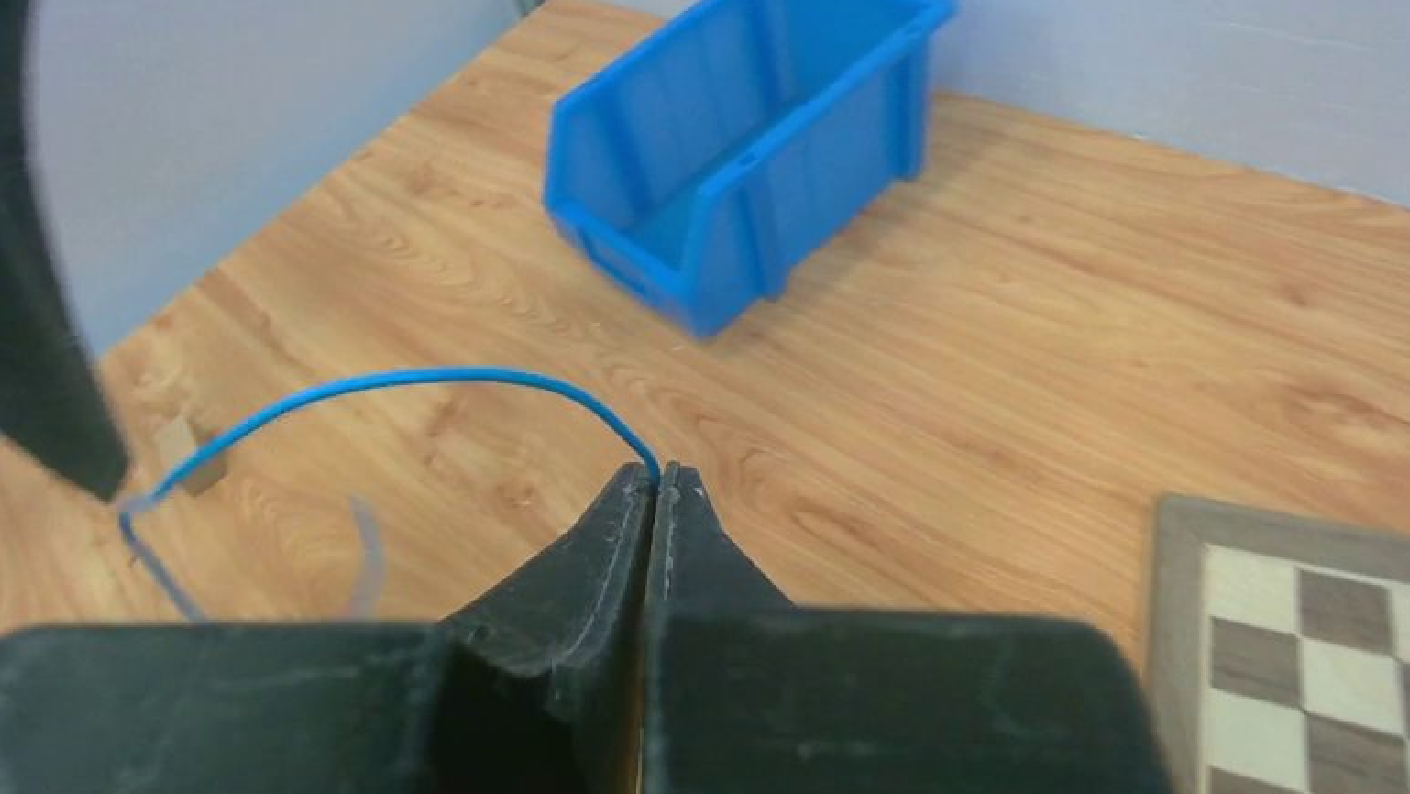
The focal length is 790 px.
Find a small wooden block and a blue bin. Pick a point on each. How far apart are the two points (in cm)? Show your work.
Small wooden block: pixel (176, 439), depth ≈ 53.0 cm
Blue bin: pixel (815, 26), depth ≈ 54.9 cm
Gap in the image plane ≈ 52.2 cm
Depth gap = 54.9 - 53.0 = 1.9 cm
Straight-line distance = sqrt(gap in the image plane^2 + depth gap^2) = sqrt(52.2^2 + 1.9^2) = 52.2 cm
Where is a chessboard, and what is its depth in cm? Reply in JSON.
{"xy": [1306, 642], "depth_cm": 31.0}
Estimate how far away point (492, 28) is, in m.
0.82
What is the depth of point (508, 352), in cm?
53.6
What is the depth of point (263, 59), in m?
0.67
